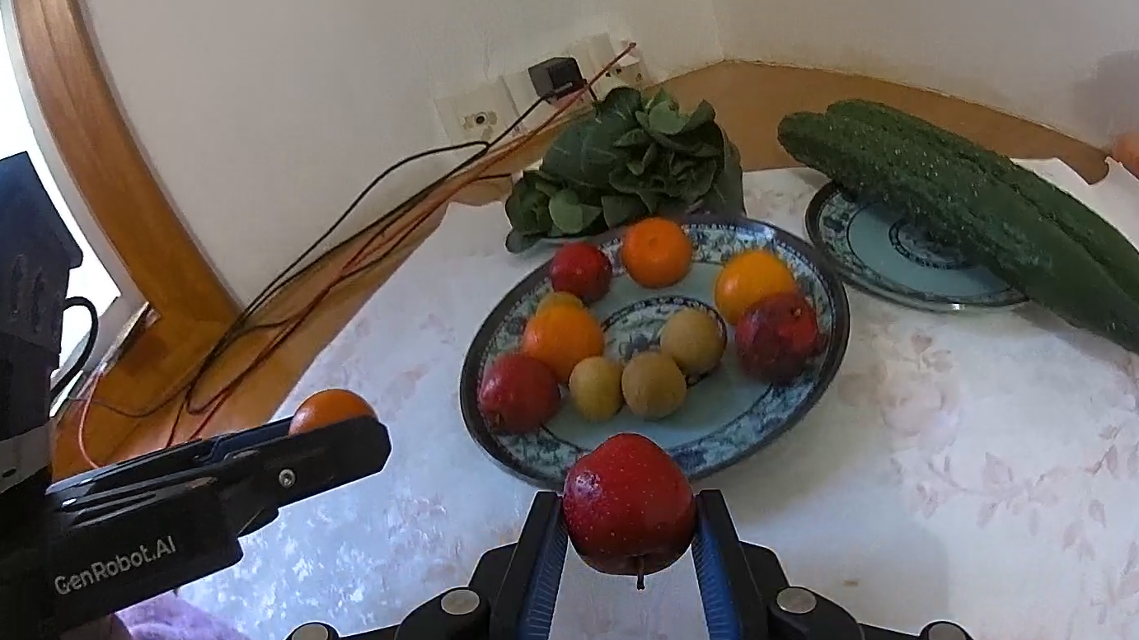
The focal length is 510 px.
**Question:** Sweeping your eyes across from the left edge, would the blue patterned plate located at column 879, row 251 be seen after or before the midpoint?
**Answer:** after

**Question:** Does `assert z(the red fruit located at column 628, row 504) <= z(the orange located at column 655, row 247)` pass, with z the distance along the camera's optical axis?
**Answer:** yes

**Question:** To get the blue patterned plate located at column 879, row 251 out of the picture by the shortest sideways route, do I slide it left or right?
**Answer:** right

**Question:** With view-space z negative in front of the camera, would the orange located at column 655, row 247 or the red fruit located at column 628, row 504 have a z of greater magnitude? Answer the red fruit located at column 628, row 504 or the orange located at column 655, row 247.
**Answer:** the orange

